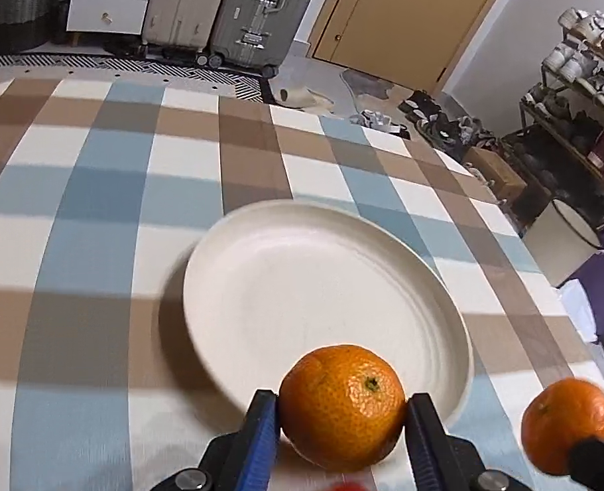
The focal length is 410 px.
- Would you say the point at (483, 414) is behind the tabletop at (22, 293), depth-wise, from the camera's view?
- Yep.
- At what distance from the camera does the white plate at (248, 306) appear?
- Around 11.0 inches.
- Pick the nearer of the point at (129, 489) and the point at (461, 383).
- The point at (129, 489).
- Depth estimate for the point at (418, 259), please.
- Around 13.5 inches.
